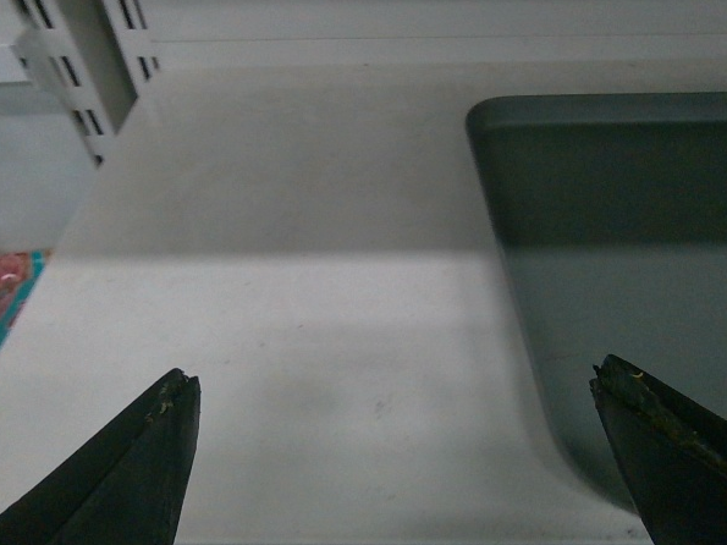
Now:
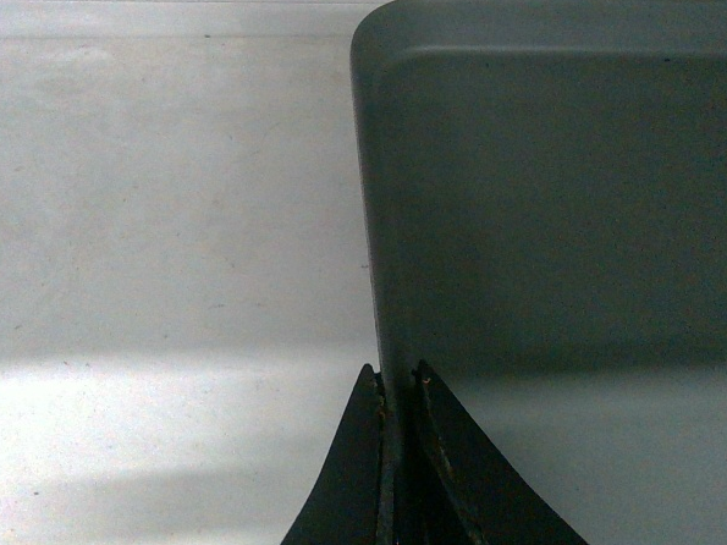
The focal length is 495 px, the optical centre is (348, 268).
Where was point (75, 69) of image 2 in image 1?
[273, 85]
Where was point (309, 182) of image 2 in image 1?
[458, 154]
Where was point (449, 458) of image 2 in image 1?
on the gripper
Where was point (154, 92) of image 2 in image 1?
[333, 99]
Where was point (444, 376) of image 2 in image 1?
on the gripper
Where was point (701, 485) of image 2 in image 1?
out of view
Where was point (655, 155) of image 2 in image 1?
out of view
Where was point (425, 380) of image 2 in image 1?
on the gripper
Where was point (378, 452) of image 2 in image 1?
on the gripper
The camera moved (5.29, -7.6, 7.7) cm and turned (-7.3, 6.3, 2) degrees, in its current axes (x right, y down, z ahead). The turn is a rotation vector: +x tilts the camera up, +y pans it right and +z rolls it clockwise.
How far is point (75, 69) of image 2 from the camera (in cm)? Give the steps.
Same point in image 1: (273, 85)
Lens distortion: small
Corrected for the turn = (273, 85) rotated by (7.3, -6.3, -2) degrees = (202, 8)
Shift in x = 202 - 75 = 127 px
Pixels from centre = 202 - 348 = -146 px
Depth = (focal length × move right - pixels from centre × move ahead) / shift = (495 × 5.29 - (-146) × 7.7) / 127 = (2618.55 - (-1124.2)) / 127 = 3742.75 / 127 = 29.5 cm
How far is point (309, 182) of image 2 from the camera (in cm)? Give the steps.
Same point in image 1: (458, 154)
Lens distortion: small
Corrected for the turn = (458, 154) rotated by (7.3, -6.3, -2) degrees = (400, 85)
Shift in y = 85 - 182 = -97 px
Pixels from centre = 85 - 268 = -183 px
Depth = (focal length × move down - pixels from centre × move ahead) / shift = (495 × (-7.6) - (-183) × 7.7) / (-97) = (-3762 - (-1409.1)) / (-97) = -2352.9 / (-97) = 24.3 cm
